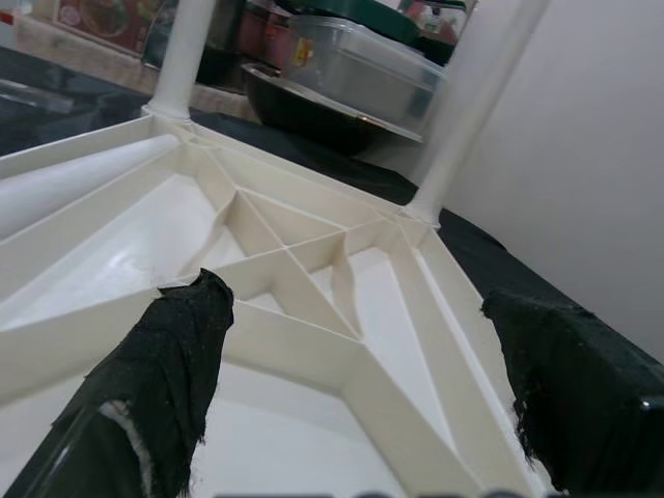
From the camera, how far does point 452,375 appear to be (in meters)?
0.230

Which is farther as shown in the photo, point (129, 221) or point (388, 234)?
point (388, 234)

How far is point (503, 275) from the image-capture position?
0.503 m

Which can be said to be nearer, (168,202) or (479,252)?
(168,202)

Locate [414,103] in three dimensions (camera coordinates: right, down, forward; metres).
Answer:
(0.144, -0.259, 0.745)

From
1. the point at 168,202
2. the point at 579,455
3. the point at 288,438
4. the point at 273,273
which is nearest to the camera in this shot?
the point at 579,455

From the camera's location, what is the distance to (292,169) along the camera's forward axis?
40.8cm

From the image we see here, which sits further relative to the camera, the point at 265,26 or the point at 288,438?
the point at 265,26

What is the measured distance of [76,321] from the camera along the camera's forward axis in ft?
0.480

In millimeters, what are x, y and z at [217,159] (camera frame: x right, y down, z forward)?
(-105, -80, 377)

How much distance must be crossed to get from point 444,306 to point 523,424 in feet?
0.684

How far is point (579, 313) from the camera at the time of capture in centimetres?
8.0

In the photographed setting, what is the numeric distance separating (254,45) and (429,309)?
806mm

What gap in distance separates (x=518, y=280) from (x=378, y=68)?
0.409m

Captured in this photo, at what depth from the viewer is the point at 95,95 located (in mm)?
449

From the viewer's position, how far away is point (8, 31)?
0.688 meters

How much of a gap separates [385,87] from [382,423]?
636 millimetres

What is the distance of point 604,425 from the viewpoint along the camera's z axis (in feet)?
0.211

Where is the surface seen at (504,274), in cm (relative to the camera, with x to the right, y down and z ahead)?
(20.9, 3.2, 50.9)

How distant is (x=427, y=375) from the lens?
0.797 feet

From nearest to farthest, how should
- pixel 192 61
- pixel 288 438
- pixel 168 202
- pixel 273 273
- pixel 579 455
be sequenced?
1. pixel 579 455
2. pixel 288 438
3. pixel 273 273
4. pixel 168 202
5. pixel 192 61

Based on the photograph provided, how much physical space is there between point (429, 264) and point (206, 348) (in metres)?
0.296

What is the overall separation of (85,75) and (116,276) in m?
0.432
